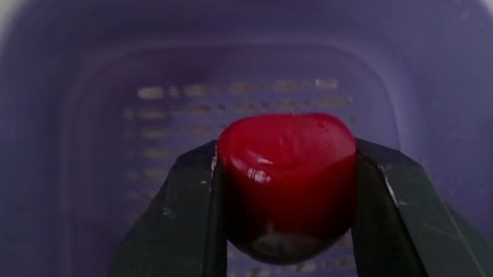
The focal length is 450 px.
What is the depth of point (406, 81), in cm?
18.6
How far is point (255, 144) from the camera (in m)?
0.082
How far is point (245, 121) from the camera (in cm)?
8.8
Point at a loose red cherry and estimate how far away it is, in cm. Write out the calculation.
Pixel: (286, 183)
Edges: (285, 115), (290, 264)
Size in pixels = √((290 - 285)² + (264 - 115)²) = 149 px
Physical size ≈ 2.8 cm
Depth = focal length × physical size / size in pixels = 450 × 2.8 / 149 = 8.5 cm
